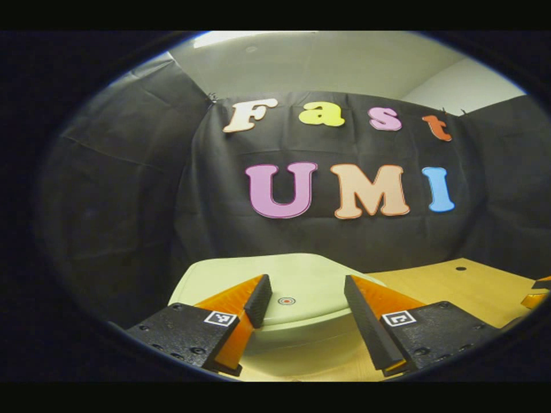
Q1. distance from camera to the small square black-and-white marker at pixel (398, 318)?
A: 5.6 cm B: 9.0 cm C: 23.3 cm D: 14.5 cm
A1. A: 5.6 cm

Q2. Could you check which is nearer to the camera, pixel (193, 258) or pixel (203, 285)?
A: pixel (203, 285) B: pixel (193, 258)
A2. A: pixel (203, 285)

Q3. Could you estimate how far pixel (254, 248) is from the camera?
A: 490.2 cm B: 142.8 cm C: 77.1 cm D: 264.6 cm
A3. C: 77.1 cm

